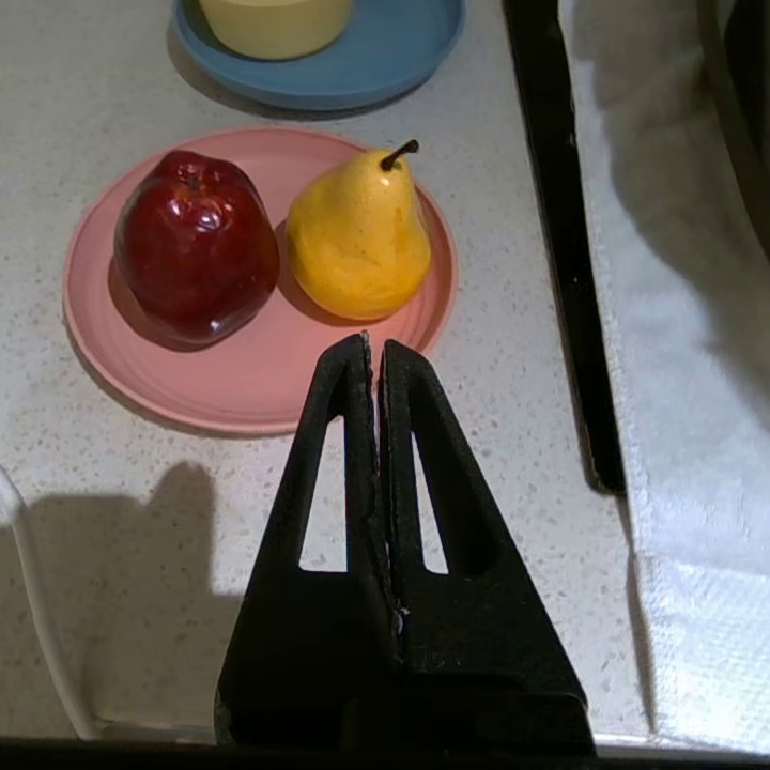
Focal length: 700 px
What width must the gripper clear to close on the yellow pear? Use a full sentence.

Side to side, the width of the yellow pear is about 6.6 centimeters.

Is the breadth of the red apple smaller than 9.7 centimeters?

Yes

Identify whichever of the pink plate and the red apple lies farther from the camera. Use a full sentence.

Seen from the camera, of the pink plate and the red apple the further one is the pink plate.

